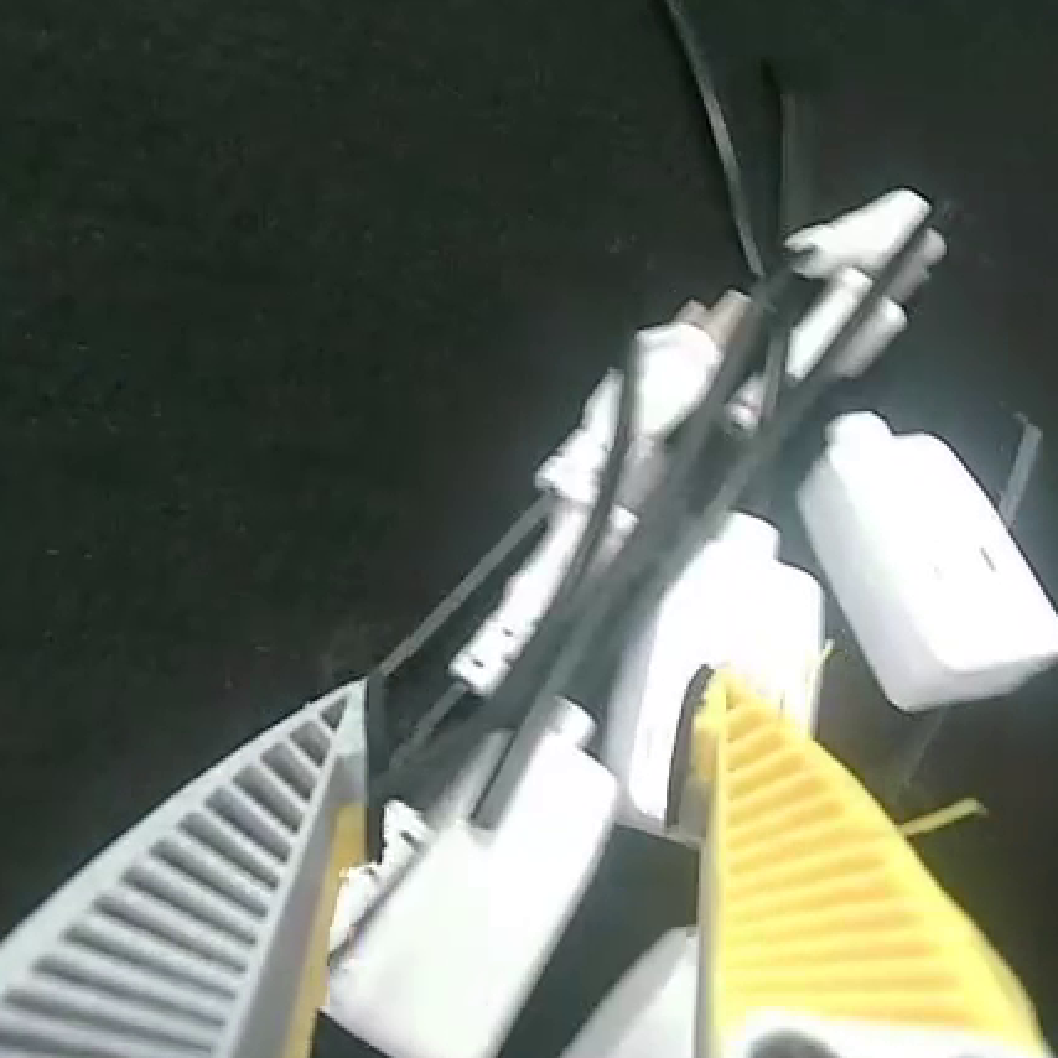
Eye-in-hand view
The real-world width of the white plug located at column 955, row 620 is close to 32 mm.
Physically, the white plug located at column 955, row 620 is about 57 mm in length.
